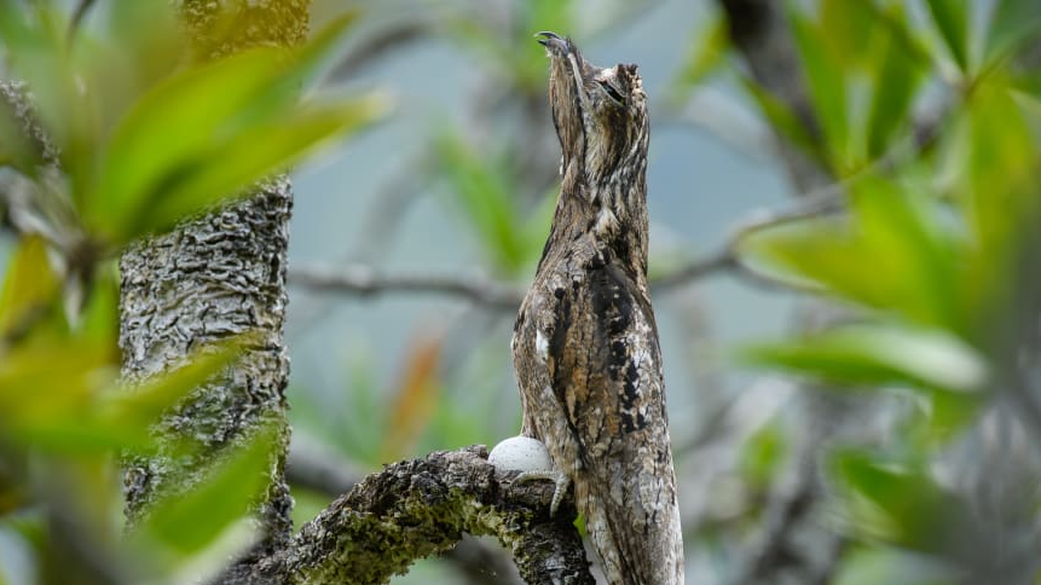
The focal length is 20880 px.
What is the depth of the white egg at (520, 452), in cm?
975.6
